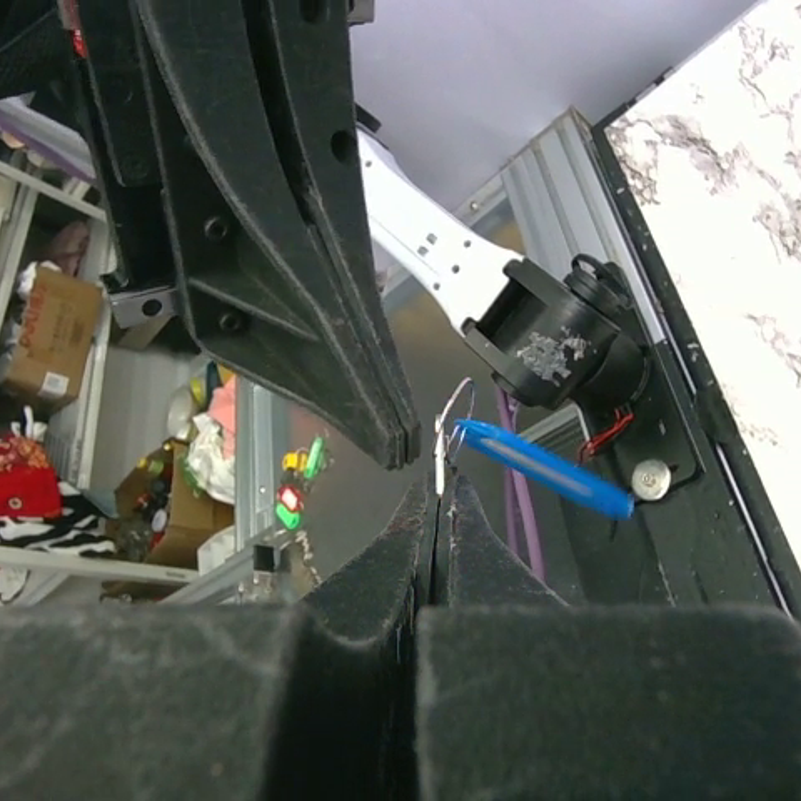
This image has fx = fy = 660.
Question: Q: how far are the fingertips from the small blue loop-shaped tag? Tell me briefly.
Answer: 0.017m.

